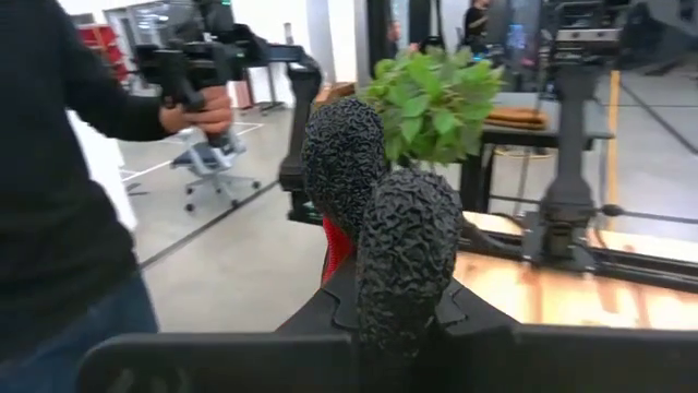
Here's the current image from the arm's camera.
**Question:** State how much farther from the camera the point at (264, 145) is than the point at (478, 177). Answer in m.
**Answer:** Depth difference is 3.37 m.

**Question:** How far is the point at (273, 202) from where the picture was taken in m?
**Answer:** It's 3.09 m away.

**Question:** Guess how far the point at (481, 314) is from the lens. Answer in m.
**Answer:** I'd estimate 0.06 m.

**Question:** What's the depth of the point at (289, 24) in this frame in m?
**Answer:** It's roughly 5.77 m from the lens.

